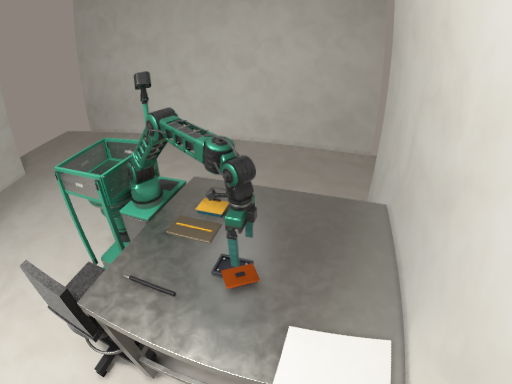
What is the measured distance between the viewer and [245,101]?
3895 mm

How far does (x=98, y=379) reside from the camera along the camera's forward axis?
1103 mm

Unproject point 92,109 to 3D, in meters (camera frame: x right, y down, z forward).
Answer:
(-3.584, -1.808, 4.848)

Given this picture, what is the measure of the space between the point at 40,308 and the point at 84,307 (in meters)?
1.372

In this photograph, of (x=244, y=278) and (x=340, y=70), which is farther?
(x=340, y=70)

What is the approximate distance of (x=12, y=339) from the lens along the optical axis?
1149mm

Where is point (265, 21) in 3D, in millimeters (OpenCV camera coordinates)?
(133, -2381, 3170)

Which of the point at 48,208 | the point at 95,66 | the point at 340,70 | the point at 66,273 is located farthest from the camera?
the point at 95,66

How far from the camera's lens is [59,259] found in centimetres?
192.1

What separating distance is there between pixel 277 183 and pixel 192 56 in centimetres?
248.7

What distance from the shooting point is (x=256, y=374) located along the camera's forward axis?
607 mm

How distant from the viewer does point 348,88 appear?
131.70 inches

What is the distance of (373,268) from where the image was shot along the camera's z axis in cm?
92.9

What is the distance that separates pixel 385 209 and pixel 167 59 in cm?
406.9

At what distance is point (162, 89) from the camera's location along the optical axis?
4.169 m

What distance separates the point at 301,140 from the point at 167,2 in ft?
10.327

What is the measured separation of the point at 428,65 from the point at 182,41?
3.899 m

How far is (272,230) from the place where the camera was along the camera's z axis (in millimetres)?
1143

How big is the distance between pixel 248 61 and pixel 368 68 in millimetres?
1713

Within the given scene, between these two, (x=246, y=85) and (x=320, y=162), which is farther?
(x=246, y=85)

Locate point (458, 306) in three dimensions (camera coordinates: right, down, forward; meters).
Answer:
(0.440, 0.249, 0.420)

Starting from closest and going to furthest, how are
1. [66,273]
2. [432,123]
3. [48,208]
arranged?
[432,123]
[66,273]
[48,208]

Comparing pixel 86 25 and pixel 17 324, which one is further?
pixel 86 25
